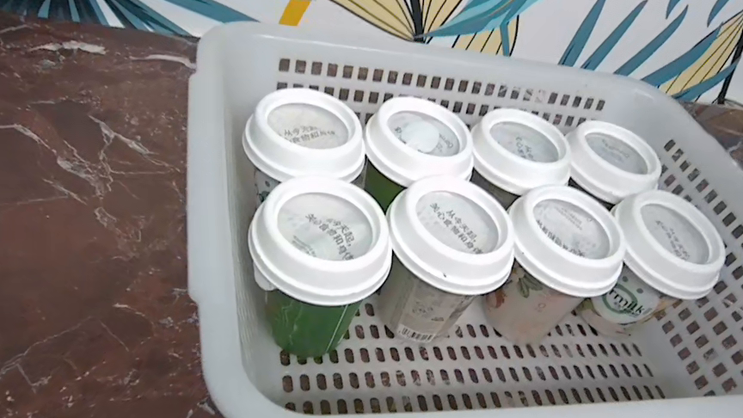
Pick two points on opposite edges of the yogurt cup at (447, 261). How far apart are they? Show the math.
Real span ≈ 8.9 cm
Edges: (439, 337), (456, 178)
Span in pixels = √((456 − 439)² + (337 − 178)²) = 160 px
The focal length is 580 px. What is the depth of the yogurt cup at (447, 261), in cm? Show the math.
Distance from the camera = focal length × real span / span in pixels = 580 × 8.9 / 160 = 32.3 cm
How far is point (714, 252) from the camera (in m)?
0.362
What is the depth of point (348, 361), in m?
0.347
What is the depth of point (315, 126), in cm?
34.7
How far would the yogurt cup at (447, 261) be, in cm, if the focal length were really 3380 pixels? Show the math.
Distance from the camera = focal length × real span / span in pixels = 3380 × 8.9 / 160 = 188.0 cm
